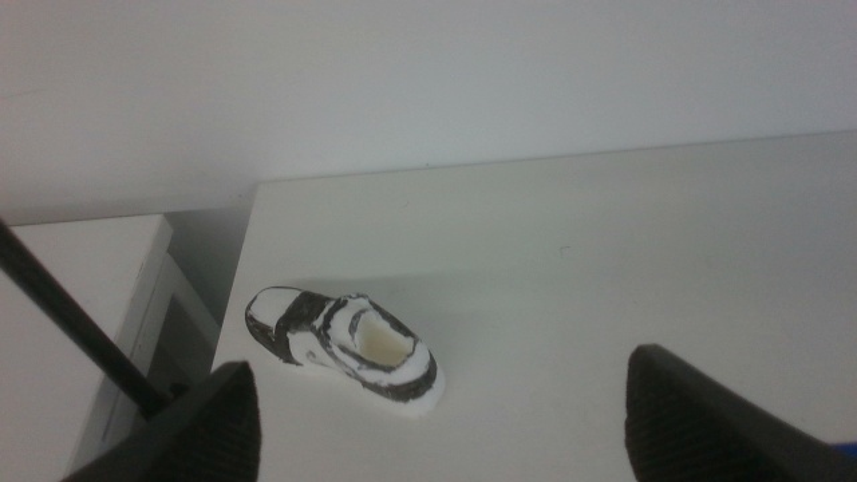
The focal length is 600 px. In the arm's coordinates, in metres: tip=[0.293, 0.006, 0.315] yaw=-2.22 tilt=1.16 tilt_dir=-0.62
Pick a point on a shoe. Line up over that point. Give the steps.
Shoe: at (346, 344)
Going straight down, the gripper lands: below the picture
Offset right in the picture ≈ -0.077 m
Offset up in the picture ≈ 0.166 m
Picture right, in the arm's axes = (cos(yaw), sin(yaw)) = (cos(-2.22), sin(-2.22)) = (-0.605, -0.797)
Picture up, in the arm's axes = (-sin(yaw), cos(yaw)) = (0.797, -0.605)
Move = offset right × picture right + offset up × picture up = -0.077 × (-0.605, -0.797) + 0.166 × (0.797, -0.605) = (0.179, -0.039) m
New position = tip + move = (0.293, 0.006) + (0.179, -0.039) = (0.472, -0.033) m
Length of the move = √(0.179² + (-0.039)²) = 0.183 m
Already lined up (within 0.02 m)? 0.183 ≥ 0.02, so no
